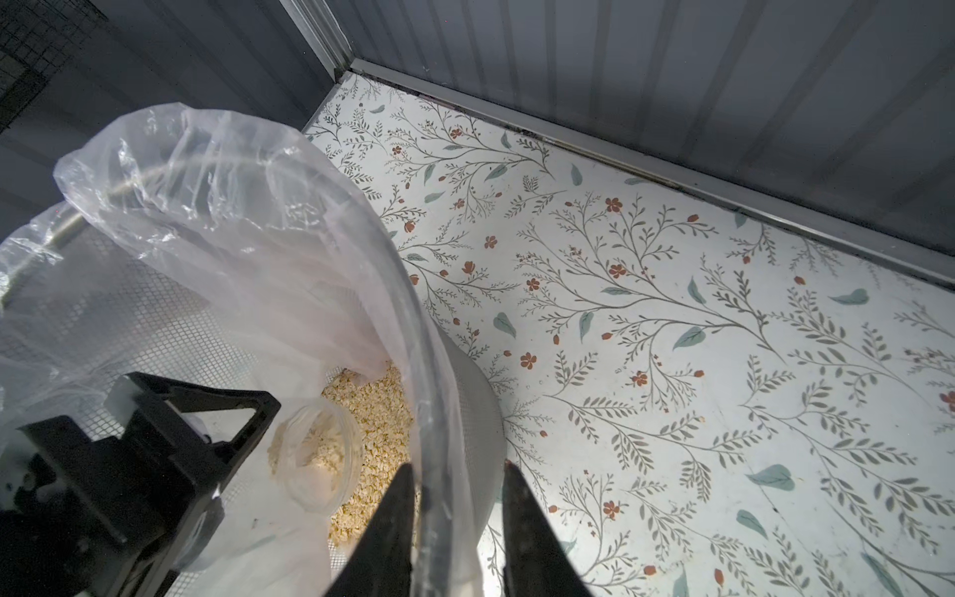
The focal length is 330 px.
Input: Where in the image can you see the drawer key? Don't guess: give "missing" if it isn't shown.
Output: missing
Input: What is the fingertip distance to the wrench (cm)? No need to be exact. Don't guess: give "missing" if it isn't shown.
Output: missing
